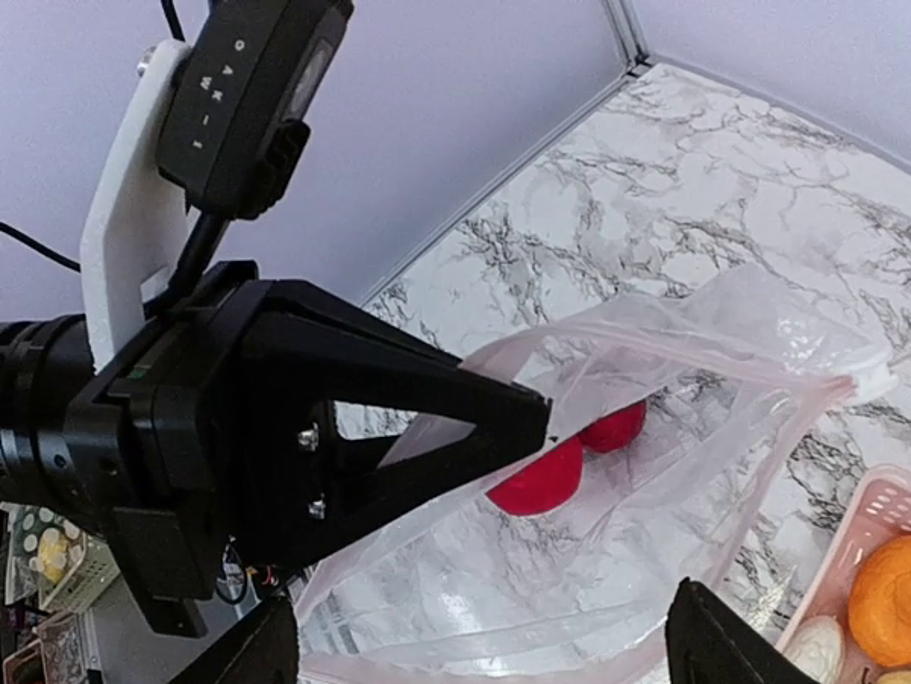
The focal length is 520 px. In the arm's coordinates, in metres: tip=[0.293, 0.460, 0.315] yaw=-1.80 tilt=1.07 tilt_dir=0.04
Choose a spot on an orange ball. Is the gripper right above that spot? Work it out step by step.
Orange ball: at (904, 590)
Going straight down, the gripper lands at: (660, 631)
Offset right in the picture ≈ 0.164 m
Offset up in the picture ≈ -0.011 m, after correcting for the viewing angle (in raw pixels, the point is above the landing spot)
Picture right, in the arm's axes = (cos(yaw), sin(yaw)) = (cos(-1.80), sin(-1.80)) = (-0.227, -0.974)
Picture up, in the arm's axes = (-sin(yaw), cos(yaw)) = (0.974, -0.227)
Move = offset right × picture right + offset up × picture up = 0.164 × (-0.227, -0.974) + (-0.011) × (0.974, -0.227) = (-0.048, -0.157) m
Goal = tip + move = (0.293, 0.460) + (-0.048, -0.157) = (0.245, 0.303) m
Length of the move = √((-0.048)² + (-0.157)²) = 0.164 m
Lined up (within 0.02 m)? 0.164 ≥ 0.02, so no
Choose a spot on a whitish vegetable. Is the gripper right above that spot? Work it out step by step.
Whitish vegetable: at (816, 648)
Going straight down, the gripper lands at: (660, 631)
Offset right in the picture ≈ 0.103 m
Offset up in the picture ≈ -0.030 m
Picture right, in the arm's axes = (cos(yaw), sin(yaw)) = (cos(-1.80), sin(-1.80)) = (-0.227, -0.974)
Picture up, in the arm's axes = (-sin(yaw), cos(yaw)) = (0.974, -0.227)
Move = offset right × picture right + offset up × picture up = 0.103 × (-0.227, -0.974) + (-0.030) × (0.974, -0.227) = (-0.053, -0.094) m
Goal = tip + move = (0.293, 0.460) + (-0.053, -0.094) = (0.240, 0.366) m
Length of the move = √((-0.053)² + (-0.094)²) = 0.108 m
Lined up (within 0.02 m)? 0.108 ≥ 0.02, so no
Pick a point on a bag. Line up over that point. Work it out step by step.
Bag: at (473, 607)
Going straight down, the gripper lands at: (660, 631)
Offset right in the picture ≈ -0.149 m
Offset up in the picture ≈ 0.033 m
Picture right, in the arm's axes = (cos(yaw), sin(yaw)) = (cos(-1.80), sin(-1.80)) = (-0.227, -0.974)
Picture up, in the arm's axes = (-sin(yaw), cos(yaw)) = (0.974, -0.227)
Move = offset right × picture right + offset up × picture up = -0.149 × (-0.227, -0.974) + 0.033 × (0.974, -0.227) = (0.066, 0.138) m
Goal = tip + move = (0.293, 0.460) + (0.066, 0.138) = (0.359, 0.598) m
Length of the move = √(0.066² + 0.138²) = 0.153 m
Already lined up (within 0.02 m)? 0.153 ≥ 0.02, so no
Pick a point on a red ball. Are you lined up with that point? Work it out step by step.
Red ball: at (547, 481)
Going straight down, the gripper lands at: (660, 631)
Offset right in the picture ≈ -0.050 m
Offset up in the picture ≈ 0.101 m
Picture right, in the arm's axes = (cos(yaw), sin(yaw)) = (cos(-1.80), sin(-1.80)) = (-0.227, -0.974)
Picture up, in the arm's axes = (-sin(yaw), cos(yaw)) = (0.974, -0.227)
Move = offset right × picture right + offset up × picture up = -0.050 × (-0.227, -0.974) + 0.101 × (0.974, -0.227) = (0.110, 0.026) m
Goal = tip + move = (0.293, 0.460) + (0.110, 0.026) = (0.403, 0.486) m
Length of the move = √(0.110² + 0.026²) = 0.113 m
Lined up (within 0.02 m)? 0.113 ≥ 0.02, so no
